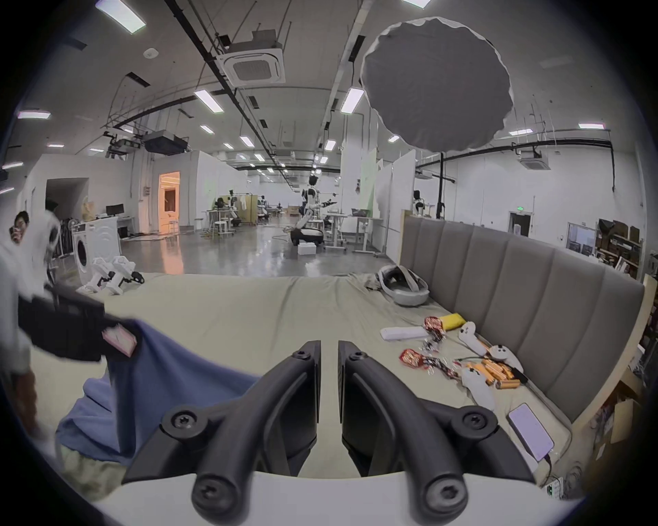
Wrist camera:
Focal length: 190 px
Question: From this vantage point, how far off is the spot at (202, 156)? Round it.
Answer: Approx. 5.4 metres

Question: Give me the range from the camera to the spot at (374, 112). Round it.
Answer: Approx. 5.1 metres

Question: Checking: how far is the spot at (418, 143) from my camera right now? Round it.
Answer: Approx. 0.9 metres

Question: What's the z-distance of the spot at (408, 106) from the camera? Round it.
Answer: Approx. 0.8 metres

